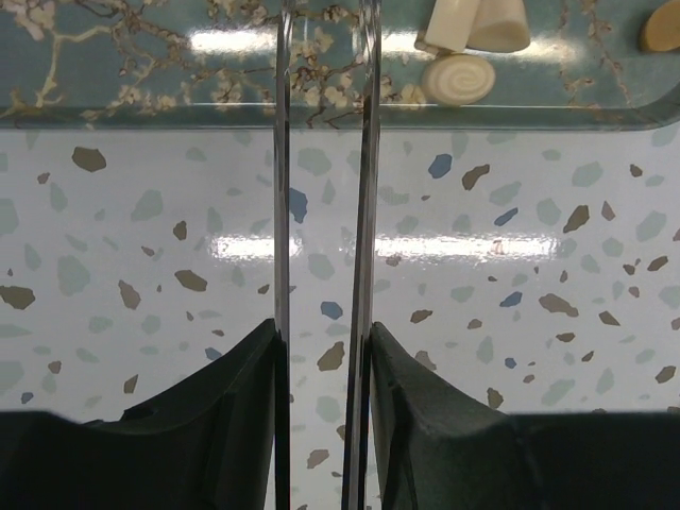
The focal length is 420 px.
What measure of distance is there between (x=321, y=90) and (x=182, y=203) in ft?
0.348

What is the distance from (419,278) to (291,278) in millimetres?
82

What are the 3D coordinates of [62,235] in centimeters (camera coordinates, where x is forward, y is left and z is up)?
(25.3, 17.5, 1.4)

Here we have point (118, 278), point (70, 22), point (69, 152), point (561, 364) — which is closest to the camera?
point (70, 22)

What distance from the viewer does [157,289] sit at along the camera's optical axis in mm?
266

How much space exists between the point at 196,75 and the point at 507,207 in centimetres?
19.6

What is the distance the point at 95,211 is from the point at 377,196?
0.562 ft

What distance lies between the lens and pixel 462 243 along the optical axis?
26.3 cm

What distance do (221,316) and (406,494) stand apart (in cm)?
22.9

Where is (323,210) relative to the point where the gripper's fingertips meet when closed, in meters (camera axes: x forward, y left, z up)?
(0.105, 0.006, 0.053)

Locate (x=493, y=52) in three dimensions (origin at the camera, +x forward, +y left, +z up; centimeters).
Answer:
(22.2, -7.9, 11.1)

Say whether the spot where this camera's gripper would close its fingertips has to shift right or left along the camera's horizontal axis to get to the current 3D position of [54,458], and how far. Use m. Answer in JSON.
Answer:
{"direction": "left", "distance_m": 0.017}

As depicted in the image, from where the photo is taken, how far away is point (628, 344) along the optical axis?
0.954 ft

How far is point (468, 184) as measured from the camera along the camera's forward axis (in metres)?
0.250

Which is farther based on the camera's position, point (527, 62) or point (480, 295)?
point (480, 295)

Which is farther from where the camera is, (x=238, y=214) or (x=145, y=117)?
(x=238, y=214)

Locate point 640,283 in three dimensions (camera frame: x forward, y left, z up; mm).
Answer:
(275, -197, -17)

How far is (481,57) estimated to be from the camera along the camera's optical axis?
0.223 meters

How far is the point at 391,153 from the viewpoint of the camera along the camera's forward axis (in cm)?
24.3

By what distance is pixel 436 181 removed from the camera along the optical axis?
24.9 cm

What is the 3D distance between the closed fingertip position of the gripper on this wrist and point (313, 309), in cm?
12.7

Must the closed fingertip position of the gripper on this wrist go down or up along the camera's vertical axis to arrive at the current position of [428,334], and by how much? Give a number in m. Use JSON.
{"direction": "down", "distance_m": 0.027}

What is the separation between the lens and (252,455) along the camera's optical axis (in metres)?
0.095

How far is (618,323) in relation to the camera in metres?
0.285

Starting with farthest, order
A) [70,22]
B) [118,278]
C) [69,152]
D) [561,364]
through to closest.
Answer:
[561,364], [118,278], [69,152], [70,22]

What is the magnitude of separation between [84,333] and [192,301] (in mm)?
78

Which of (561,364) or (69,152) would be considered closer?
(69,152)
